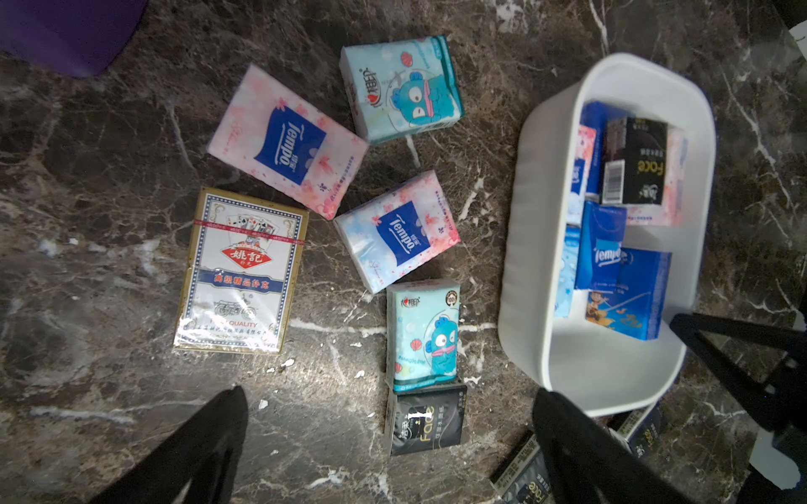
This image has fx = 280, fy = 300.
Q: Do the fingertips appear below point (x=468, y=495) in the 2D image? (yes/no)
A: No.
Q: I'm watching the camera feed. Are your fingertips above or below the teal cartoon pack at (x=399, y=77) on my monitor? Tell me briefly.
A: The fingertips appear below the teal cartoon pack at (x=399, y=77) in the picture.
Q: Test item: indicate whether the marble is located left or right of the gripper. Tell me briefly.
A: Looks like left.
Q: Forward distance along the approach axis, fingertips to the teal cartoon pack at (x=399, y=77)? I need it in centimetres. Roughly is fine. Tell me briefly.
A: 14 centimetres ahead.
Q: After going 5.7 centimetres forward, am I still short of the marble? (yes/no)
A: Yes
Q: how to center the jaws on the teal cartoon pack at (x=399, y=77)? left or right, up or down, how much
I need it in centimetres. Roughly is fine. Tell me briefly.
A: Approximately 0 centimetres to the right and 10 centimetres up.
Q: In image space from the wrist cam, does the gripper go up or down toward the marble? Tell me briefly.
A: Head up to aim at the marble.
